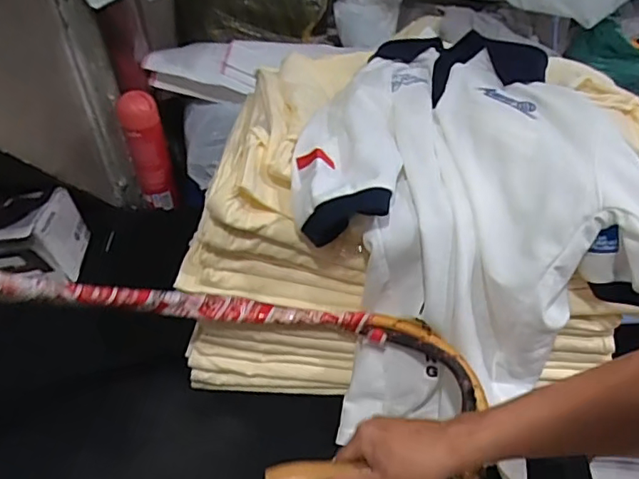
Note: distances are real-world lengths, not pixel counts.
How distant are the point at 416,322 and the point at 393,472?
165mm

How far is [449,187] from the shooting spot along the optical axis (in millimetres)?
559

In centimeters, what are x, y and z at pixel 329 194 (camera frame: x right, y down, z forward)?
(1.0, -4.4, 53.7)

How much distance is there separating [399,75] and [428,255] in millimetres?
240

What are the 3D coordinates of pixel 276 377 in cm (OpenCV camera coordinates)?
(-5.5, 17.9, 71.7)

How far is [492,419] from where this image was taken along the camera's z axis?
1.555 feet

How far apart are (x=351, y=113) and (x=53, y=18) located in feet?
1.54

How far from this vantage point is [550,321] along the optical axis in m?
0.54

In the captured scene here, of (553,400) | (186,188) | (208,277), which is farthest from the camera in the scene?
(186,188)

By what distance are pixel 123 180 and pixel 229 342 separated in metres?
0.45

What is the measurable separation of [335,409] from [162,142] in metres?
0.54

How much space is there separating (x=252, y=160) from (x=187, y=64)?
0.44 meters

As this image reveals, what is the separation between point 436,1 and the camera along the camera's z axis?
4.047 feet

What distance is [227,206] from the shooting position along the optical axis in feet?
1.89

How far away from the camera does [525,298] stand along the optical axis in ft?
1.75

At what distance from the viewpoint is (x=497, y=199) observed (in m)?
0.54

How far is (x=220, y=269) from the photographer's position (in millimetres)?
646

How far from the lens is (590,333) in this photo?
62.4 centimetres

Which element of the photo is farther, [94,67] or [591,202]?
[94,67]

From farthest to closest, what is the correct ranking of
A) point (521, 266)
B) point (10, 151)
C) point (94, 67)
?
point (94, 67), point (10, 151), point (521, 266)

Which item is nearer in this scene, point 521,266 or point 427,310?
point 521,266

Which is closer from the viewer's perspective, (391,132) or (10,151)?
(391,132)

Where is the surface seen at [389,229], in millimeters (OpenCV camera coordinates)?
(73, -11, 568)
